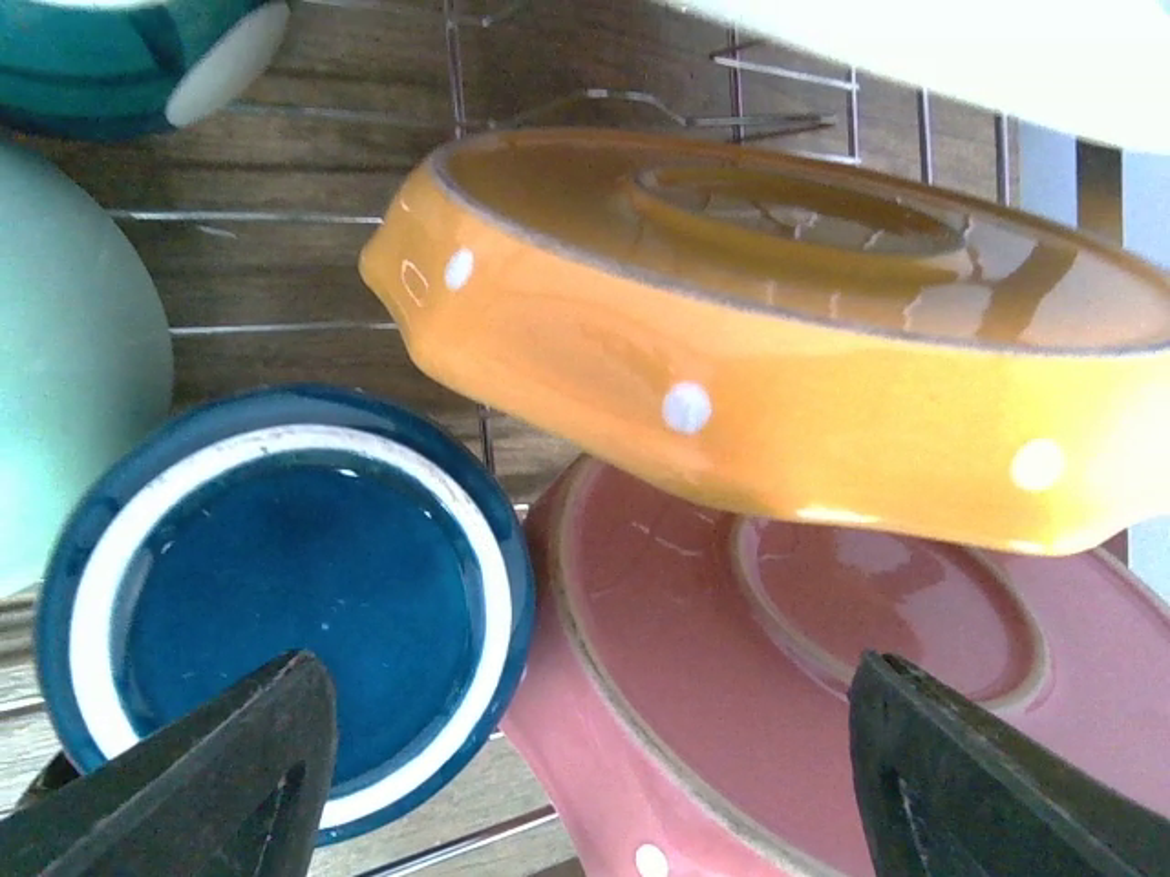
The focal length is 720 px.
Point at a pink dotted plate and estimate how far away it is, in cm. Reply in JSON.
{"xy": [823, 658], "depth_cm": 15.2}
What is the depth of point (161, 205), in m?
0.205
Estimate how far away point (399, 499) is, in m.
0.126
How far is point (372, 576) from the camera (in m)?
0.124
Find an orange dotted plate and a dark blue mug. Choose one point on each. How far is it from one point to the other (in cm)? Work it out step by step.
Orange dotted plate: at (732, 366), depth ~ 9.7 cm
Dark blue mug: at (275, 603), depth ~ 11.8 cm
Offset across the image ~ 8.0 cm
Depth offset = 11.8 - 9.7 = 2.1 cm
Total distance = sqrt(offset across the image**2 + depth offset**2) = sqrt(8.0**2 + 2.1**2) = 8.3 cm
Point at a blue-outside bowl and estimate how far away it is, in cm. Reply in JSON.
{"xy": [110, 73], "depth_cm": 14.6}
